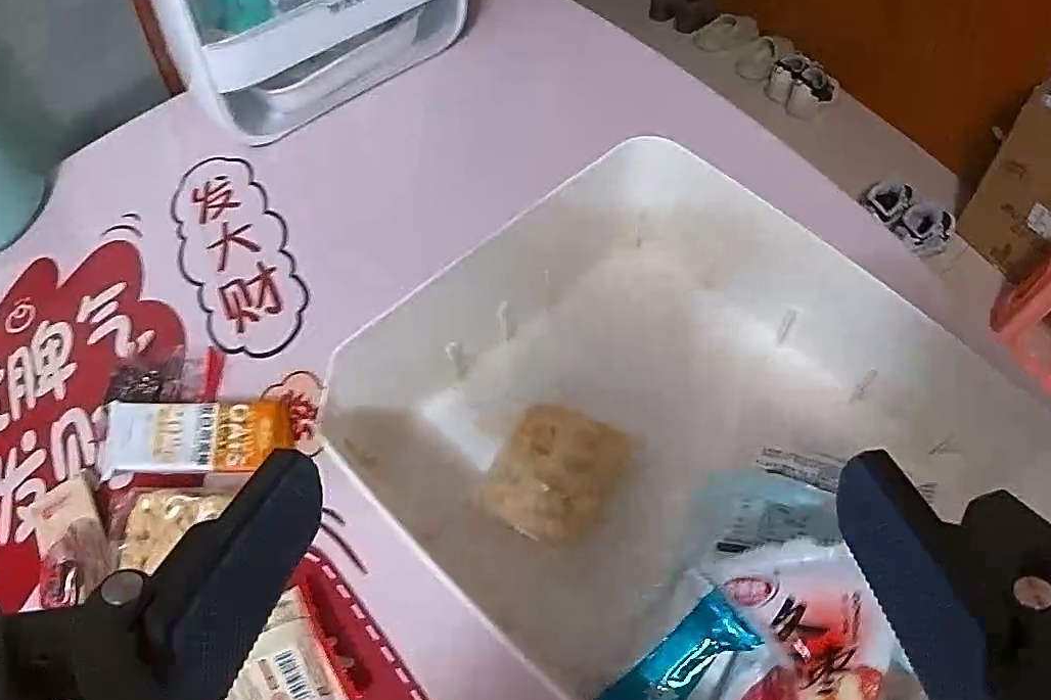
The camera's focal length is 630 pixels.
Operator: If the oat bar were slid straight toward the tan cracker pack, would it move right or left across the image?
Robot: right
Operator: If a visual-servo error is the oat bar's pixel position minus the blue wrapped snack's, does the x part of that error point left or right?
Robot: left
